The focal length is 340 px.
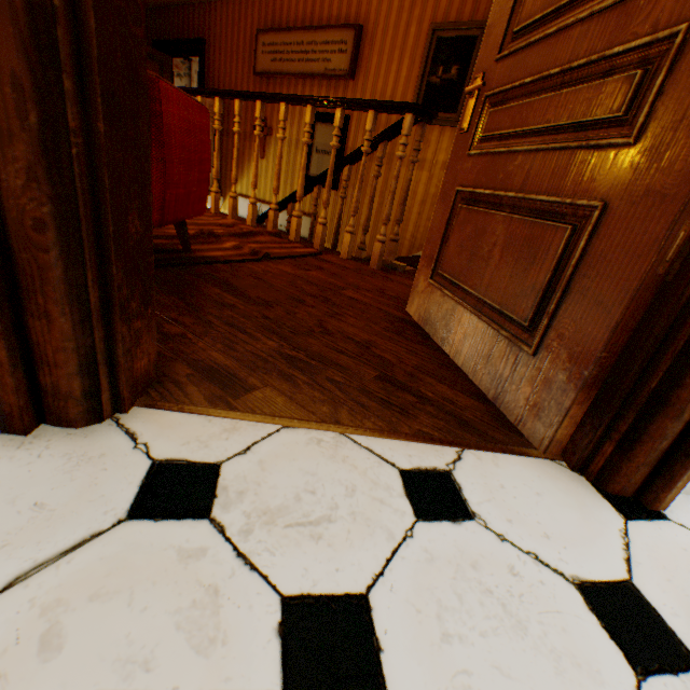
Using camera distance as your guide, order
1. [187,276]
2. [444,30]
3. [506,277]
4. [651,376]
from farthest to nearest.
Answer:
[444,30] > [187,276] > [506,277] > [651,376]

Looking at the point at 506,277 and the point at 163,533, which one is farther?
the point at 506,277

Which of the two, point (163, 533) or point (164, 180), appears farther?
point (164, 180)

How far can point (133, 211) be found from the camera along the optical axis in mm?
758

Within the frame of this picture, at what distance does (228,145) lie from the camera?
257 inches

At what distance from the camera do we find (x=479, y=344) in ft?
4.66

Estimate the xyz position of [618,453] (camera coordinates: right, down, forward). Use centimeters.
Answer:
(74, 29, 94)

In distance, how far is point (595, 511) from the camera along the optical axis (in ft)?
2.93

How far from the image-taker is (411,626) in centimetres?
57

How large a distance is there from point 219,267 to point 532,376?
1871 mm

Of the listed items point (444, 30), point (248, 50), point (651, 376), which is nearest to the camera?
point (651, 376)

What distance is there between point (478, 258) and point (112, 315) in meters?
1.33

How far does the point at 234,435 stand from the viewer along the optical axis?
89cm

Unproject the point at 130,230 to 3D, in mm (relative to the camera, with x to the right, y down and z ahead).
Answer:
(-472, -253, 761)

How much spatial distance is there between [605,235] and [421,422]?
733 mm

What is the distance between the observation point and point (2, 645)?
1.50 ft

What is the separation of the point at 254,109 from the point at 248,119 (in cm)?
22

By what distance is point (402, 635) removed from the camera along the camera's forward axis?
1.82ft

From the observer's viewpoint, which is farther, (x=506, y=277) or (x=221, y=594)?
(x=506, y=277)

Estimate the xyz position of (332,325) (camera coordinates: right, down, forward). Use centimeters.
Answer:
(-6, -10, 170)

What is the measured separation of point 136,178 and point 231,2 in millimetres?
7391

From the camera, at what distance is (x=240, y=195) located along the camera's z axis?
655 centimetres

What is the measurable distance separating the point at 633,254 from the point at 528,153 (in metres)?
0.61
